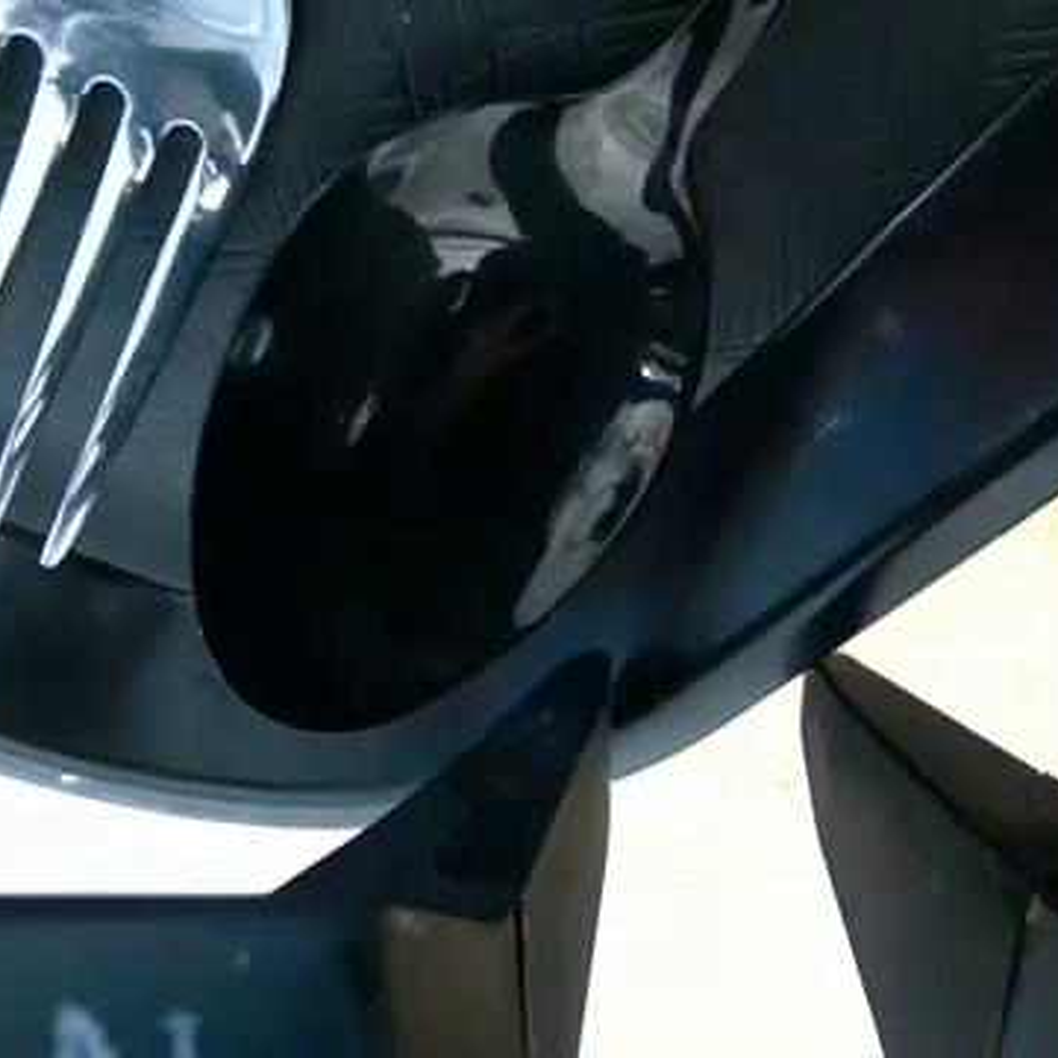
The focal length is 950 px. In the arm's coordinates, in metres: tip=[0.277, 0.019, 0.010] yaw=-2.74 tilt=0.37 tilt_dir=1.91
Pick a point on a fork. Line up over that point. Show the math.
Fork: pixel (192, 54)
Where the gripper would land: (721, 703)
Error right in the picture ≈ -0.049 m
Error up in the picture ≈ 0.064 m
Picture right, in the arm's axes = (cos(yaw), sin(yaw)) = (cos(-2.74), sin(-2.74)) = (-0.920, -0.391)
Picture up, in the arm's axes = (-sin(yaw), cos(yaw)) = (0.391, -0.920)
Move = error right * picture right + error up * picture up = -0.049 * (-0.920, -0.391) + 0.064 * (0.391, -0.920) = (0.070, -0.040) m
New position = tip + move = (0.277, 0.019) + (0.070, -0.040) = (0.347, -0.021) m
Length of the move = sqrt(0.070^2 + (-0.040)^2) = 0.081 m
Lined up before moving (within 0.02 m)? 0.081 >= 0.02, so no
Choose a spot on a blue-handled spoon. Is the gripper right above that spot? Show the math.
Blue-handled spoon: pixel (454, 442)
Where the gripper would land: (721, 703)
Error right in the picture ≈ -0.032 m
Error up in the picture ≈ 0.022 m
Picture right, in the arm's axes = (cos(yaw), sin(yaw)) = (cos(-2.74), sin(-2.74)) = (-0.920, -0.391)
Picture up, in the arm's axes = (-sin(yaw), cos(yaw)) = (0.391, -0.920)
Move = error right * picture right + error up * picture up = -0.032 * (-0.920, -0.391) + 0.022 * (0.391, -0.920) = (0.038, -0.008) m
New position = tip + move = (0.277, 0.019) + (0.038, -0.008) = (0.315, 0.011) m
Length of the move = sqrt(0.038^2 + (-0.008)^2) = 0.039 m
Lined up (within 0.02 m)? 0.039 >= 0.02, so no
